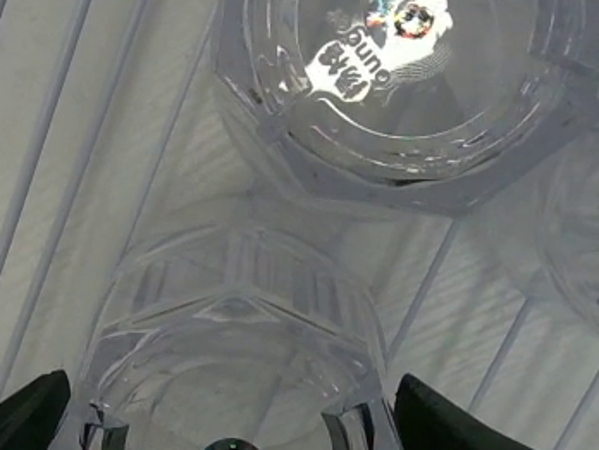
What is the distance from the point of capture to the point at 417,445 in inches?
4.44

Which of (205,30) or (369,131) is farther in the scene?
(205,30)

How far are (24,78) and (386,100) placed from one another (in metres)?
0.151

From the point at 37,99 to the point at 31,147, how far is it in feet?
0.052

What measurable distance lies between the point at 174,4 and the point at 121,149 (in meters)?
0.049

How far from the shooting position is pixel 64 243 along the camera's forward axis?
228 millimetres

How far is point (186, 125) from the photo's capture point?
0.730 ft

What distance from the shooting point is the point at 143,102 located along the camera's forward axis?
222 mm

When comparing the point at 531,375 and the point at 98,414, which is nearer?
the point at 98,414

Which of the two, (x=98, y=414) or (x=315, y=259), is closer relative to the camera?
(x=98, y=414)

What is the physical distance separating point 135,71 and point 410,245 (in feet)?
0.348

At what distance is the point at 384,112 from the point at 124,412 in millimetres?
69

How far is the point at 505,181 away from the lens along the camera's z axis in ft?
0.385

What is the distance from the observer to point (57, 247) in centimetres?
22.8

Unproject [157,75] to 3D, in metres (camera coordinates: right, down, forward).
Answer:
(-0.046, -0.048, 0.220)

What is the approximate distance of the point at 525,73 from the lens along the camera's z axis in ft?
0.381

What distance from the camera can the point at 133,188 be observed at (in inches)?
8.87

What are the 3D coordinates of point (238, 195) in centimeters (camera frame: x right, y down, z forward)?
(-2.1, -0.9, 22.5)

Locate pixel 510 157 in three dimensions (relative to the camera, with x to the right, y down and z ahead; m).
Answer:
(0.035, -0.011, 0.117)

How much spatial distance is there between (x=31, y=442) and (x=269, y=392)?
0.041 meters

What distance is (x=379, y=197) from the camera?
116 mm
